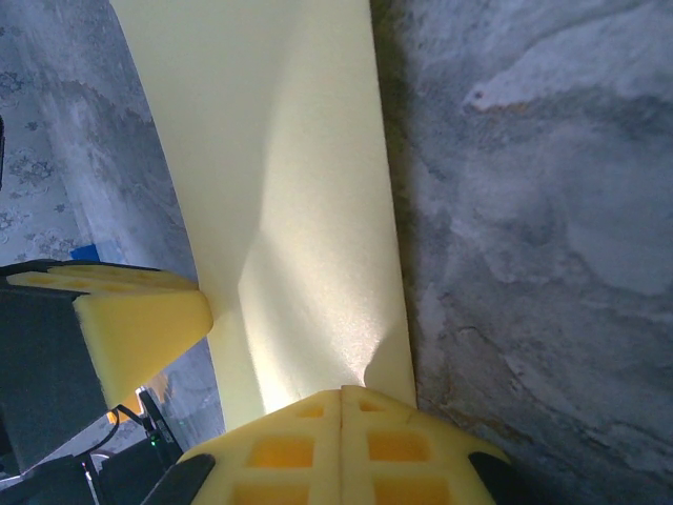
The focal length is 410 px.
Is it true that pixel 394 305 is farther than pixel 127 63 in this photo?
No

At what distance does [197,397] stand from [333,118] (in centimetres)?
23.1

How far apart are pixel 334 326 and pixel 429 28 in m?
0.059

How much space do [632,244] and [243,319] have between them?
0.111 metres

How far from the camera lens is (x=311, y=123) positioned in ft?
0.245

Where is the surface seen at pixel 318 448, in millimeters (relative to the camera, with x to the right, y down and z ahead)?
(-3, 32, 66)

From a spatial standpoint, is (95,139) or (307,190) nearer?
(307,190)

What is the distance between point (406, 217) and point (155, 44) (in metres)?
0.106

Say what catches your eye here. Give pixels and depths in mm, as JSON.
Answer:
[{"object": "paper", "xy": [294, 179], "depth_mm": 84}]

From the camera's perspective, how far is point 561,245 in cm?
4.7

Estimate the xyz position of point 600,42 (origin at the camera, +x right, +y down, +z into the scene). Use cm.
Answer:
(2.5, -2.0, 3.8)

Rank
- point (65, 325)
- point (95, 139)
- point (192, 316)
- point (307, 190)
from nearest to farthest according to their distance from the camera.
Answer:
point (307, 190)
point (65, 325)
point (192, 316)
point (95, 139)

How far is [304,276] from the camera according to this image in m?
0.093

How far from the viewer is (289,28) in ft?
0.235

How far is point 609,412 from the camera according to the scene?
0.158 ft

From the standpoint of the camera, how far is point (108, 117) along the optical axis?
0.697 ft

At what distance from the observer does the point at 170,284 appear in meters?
0.152

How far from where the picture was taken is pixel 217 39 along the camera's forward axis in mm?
93
